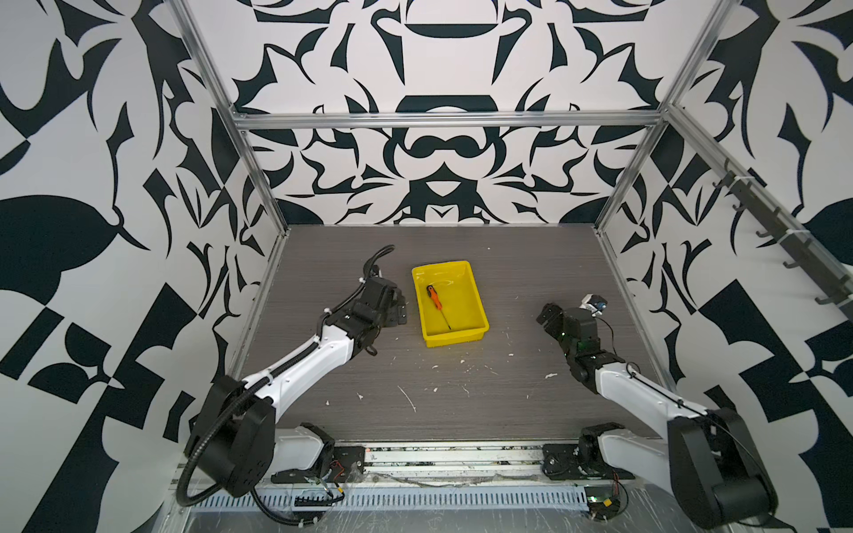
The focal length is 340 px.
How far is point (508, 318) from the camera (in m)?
0.999
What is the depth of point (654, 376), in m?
0.883
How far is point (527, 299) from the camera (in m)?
1.042
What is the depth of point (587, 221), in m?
1.289
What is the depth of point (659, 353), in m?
0.975
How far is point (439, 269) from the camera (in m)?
1.057
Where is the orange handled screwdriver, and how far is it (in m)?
(430, 290), 1.030 m
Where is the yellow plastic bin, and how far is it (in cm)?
(451, 310), 101.9 cm
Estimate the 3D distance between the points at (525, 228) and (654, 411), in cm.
81.8
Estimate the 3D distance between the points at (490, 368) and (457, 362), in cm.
8.7
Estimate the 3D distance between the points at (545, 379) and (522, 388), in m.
0.069
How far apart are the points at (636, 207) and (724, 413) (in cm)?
78.2
